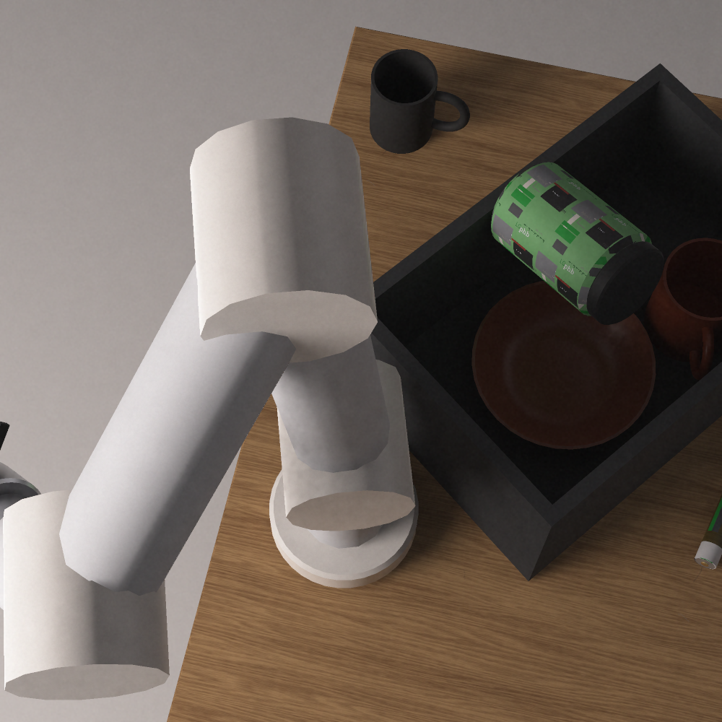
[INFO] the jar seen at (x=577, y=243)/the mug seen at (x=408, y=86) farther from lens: The mug.
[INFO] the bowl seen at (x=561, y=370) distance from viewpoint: 5.0 feet.
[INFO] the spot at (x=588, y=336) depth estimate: 5.0 feet.
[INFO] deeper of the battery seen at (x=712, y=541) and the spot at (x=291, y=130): The battery seen at (x=712, y=541).
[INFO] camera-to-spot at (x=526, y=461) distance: 4.8 feet.
